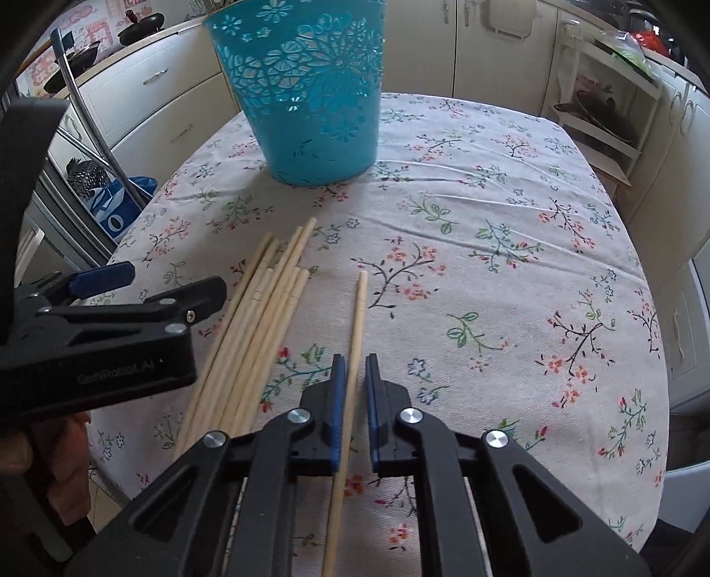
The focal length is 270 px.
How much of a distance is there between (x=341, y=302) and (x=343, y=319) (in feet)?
0.035

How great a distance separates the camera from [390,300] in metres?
0.149

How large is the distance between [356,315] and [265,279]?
62 millimetres

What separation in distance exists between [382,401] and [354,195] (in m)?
0.156

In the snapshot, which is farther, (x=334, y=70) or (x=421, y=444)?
(x=334, y=70)

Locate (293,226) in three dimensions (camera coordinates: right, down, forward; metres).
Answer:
(-0.045, -0.051, 0.187)

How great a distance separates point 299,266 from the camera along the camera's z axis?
6.58 inches

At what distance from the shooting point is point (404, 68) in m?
0.797

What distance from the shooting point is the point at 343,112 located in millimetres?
157

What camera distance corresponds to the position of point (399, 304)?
147 mm

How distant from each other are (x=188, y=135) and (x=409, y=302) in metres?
1.390

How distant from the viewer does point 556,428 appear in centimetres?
9.8

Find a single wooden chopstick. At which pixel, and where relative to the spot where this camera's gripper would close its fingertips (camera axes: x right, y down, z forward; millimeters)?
[355, 328], offset (-2, -20, 12)

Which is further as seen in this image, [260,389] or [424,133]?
[424,133]

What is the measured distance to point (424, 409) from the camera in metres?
0.117

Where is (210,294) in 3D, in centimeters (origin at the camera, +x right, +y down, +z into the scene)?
(-7.1, -0.1, 11.8)

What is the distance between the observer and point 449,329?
5.37 inches

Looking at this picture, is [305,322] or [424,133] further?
[424,133]
